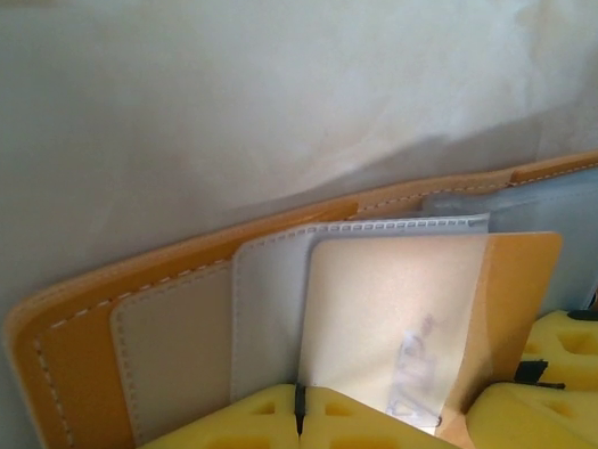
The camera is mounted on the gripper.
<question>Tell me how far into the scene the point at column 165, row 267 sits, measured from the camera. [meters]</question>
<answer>around 0.064 m</answer>
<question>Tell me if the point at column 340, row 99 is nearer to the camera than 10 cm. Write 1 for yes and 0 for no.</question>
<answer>1</answer>
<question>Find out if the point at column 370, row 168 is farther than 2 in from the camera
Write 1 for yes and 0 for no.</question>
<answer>1</answer>
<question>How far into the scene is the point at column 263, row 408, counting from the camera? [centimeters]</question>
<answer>around 7.9 cm</answer>
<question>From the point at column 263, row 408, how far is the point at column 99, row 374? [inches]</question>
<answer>around 1.2 in</answer>
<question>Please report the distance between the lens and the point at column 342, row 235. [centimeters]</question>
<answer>around 7.9 cm</answer>
